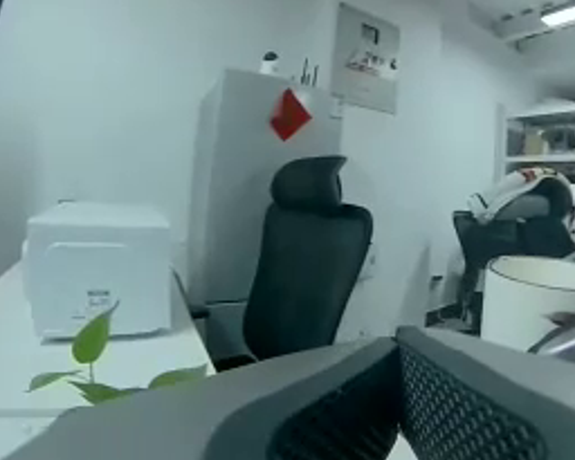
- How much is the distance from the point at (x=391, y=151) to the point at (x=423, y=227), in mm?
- Roughly 575 mm in a straight line.
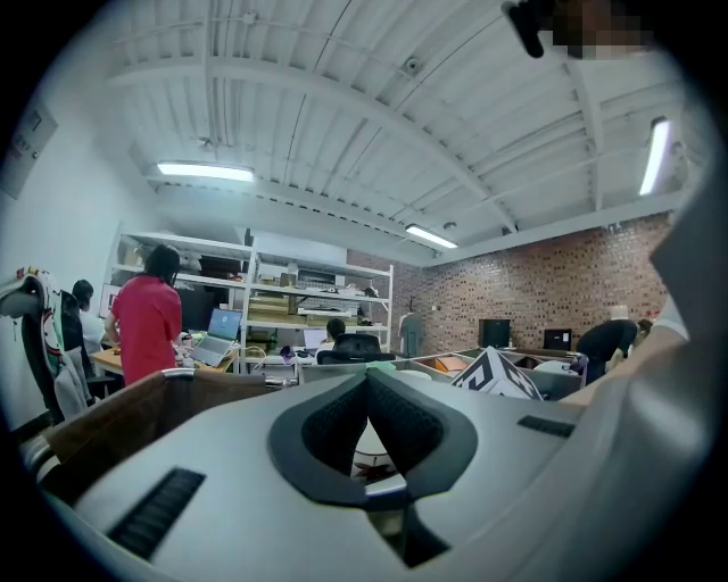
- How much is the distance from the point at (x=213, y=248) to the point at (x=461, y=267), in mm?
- Roughly 4241 mm in a straight line.
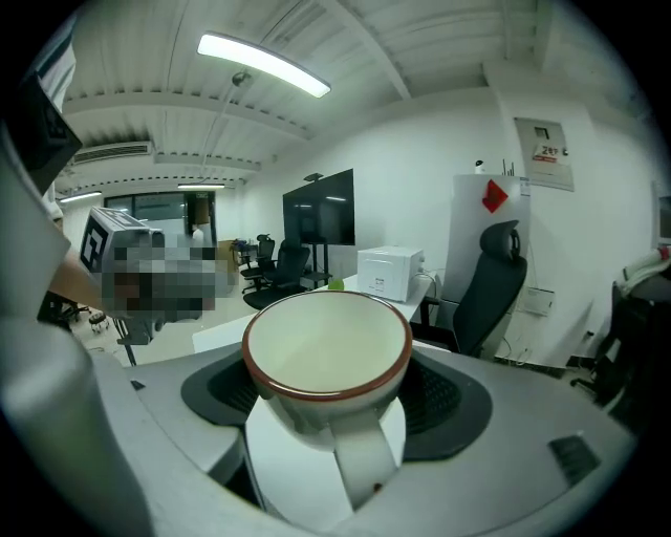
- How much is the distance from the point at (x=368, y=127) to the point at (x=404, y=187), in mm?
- Roughly 939 mm in a straight line.
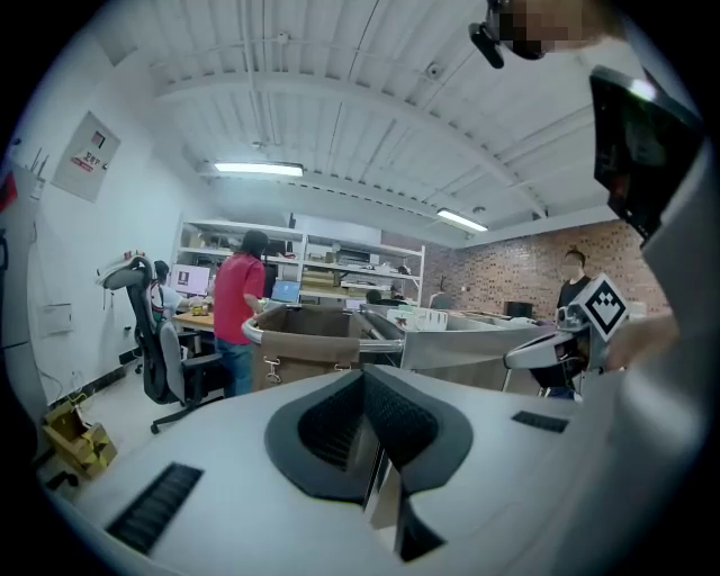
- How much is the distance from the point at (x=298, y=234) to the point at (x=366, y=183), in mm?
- Roughly 1405 mm in a straight line.
